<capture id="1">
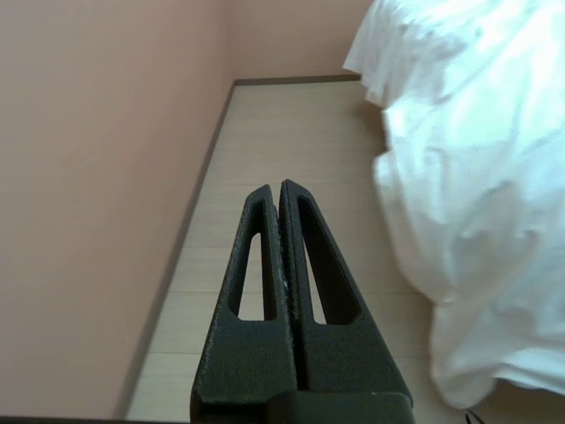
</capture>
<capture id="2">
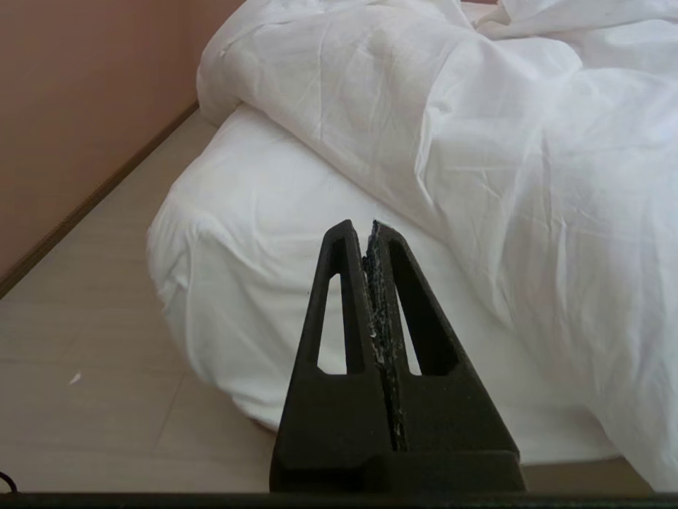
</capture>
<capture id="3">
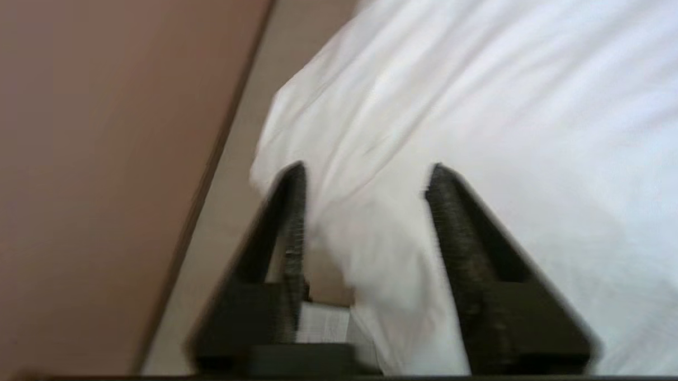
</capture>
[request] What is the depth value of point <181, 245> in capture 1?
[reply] 50.1 inches
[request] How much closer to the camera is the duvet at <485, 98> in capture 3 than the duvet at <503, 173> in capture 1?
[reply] 7.2 inches
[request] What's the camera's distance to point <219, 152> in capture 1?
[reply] 73.9 inches
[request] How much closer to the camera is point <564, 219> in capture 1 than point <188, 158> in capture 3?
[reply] 23.4 inches
